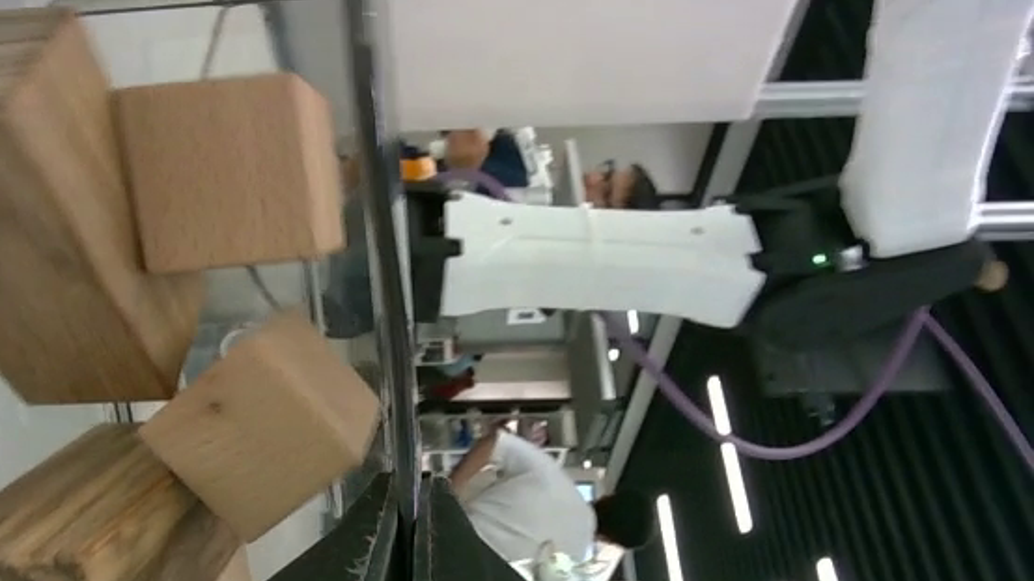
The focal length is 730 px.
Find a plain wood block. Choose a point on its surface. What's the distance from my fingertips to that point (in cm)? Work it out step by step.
Where the fingertips would meet: at (410, 488), depth ≈ 14.9 cm
Plain wood block: at (280, 415), depth ≈ 13.8 cm
Ahead = object depth - fingertip depth = 13.8 - 14.9 = -1.1 cm
Right of the fingertips ≈ -2.4 cm
Down from the fingertips ≈ -1.5 cm
Total distance = sqrt(ahead^2 + right^2 + down^2) = sqrt((-1.1)^2 + (-2.4)^2 + (-1.5)^2) = 3.0 cm
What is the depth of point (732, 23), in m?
0.730
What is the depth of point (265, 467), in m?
0.142
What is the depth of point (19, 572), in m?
0.115
